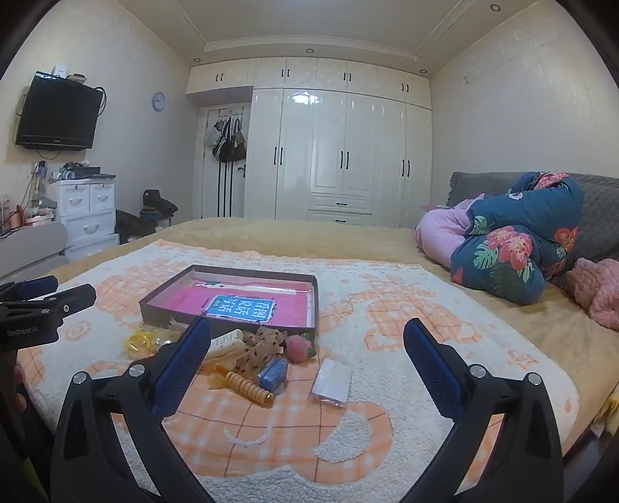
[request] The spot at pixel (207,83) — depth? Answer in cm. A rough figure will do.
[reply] 238
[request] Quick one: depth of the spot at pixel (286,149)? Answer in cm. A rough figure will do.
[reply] 267
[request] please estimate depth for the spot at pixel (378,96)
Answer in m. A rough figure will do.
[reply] 2.46
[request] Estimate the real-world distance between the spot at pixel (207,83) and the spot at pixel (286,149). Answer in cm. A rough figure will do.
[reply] 154
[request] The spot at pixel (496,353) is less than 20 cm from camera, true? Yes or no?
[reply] No.
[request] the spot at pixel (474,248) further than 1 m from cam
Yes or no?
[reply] No.
